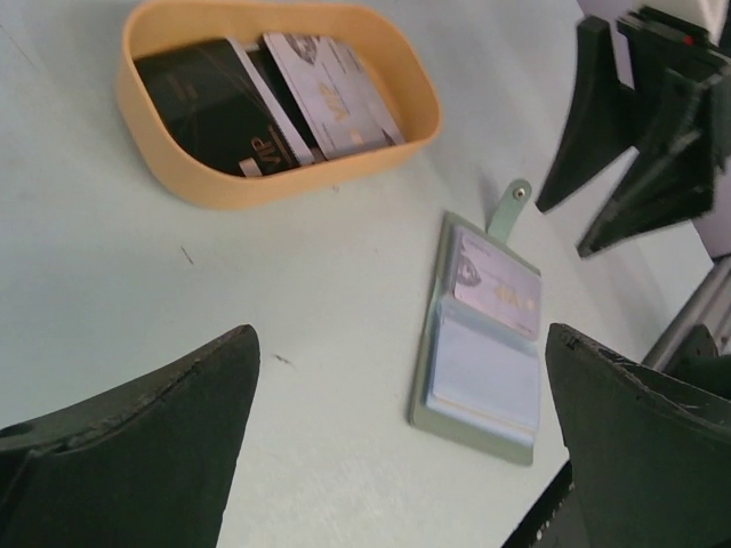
In the actual world, pixel (14, 185) is how far from pixel (569, 320) in centimetres? Just the number. 38.2
Tell me: pixel (393, 481) or pixel (48, 332), which is nearer the camera? pixel (48, 332)
Of pixel (569, 320) and pixel (14, 185), which lies nearer to the camera? pixel (14, 185)
Is pixel (145, 364) located more distant from the camera compared to pixel (604, 224)? (Y/N) N
